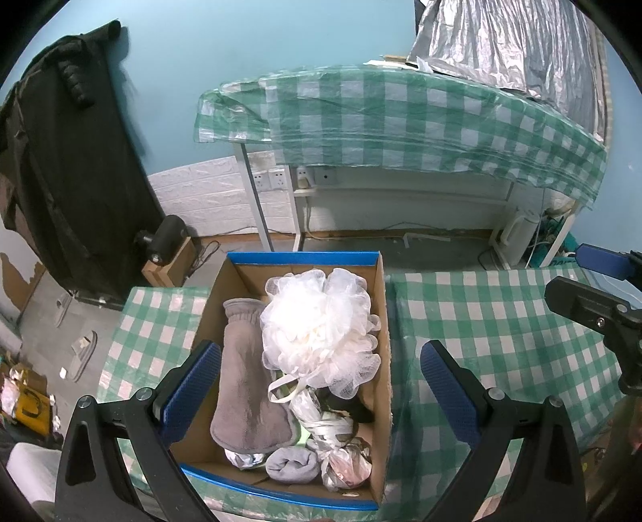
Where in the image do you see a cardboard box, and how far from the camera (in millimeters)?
[383, 329], 263 millimeters

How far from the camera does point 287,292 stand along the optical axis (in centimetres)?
29.2

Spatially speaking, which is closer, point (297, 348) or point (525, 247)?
point (297, 348)

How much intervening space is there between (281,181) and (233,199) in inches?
9.11

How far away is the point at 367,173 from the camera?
0.822m

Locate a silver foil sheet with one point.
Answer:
(514, 48)

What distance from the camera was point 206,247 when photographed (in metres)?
1.099

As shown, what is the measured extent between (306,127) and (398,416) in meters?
0.452

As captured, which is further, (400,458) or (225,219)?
(225,219)

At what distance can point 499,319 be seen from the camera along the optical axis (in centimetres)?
35.6

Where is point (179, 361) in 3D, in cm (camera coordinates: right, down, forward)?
(-24.9, 16.2, 36.4)

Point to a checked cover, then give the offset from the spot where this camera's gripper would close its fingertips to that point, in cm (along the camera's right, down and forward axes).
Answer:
(401, 117), offset (13.3, -28.3, 19.8)

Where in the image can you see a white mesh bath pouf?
[321, 325]

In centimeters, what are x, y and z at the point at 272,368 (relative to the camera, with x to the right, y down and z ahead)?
(-6.3, 13.1, 30.8)

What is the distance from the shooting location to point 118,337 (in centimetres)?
37.9

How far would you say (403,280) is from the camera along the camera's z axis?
40.9 cm

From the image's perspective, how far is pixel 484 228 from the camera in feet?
3.121

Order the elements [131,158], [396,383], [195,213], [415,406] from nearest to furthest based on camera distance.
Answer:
[415,406] < [396,383] < [131,158] < [195,213]

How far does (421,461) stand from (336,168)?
0.850 m

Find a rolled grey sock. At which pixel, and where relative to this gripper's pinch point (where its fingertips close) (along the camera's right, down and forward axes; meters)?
(291,464), offset (-0.033, 0.194, 0.093)

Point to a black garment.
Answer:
[68,161]

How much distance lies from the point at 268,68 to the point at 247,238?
0.739 metres

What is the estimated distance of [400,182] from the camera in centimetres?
83.5
